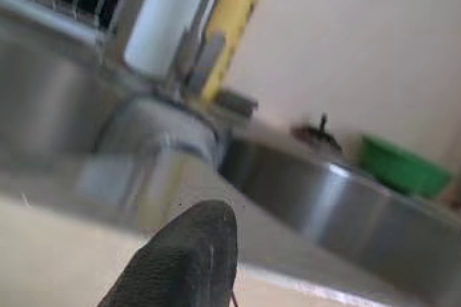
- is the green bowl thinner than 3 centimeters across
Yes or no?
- no
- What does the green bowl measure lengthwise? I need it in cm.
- Around 11.8 centimeters, longest side.
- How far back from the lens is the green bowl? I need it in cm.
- It's roughly 68.8 centimeters from the lens.
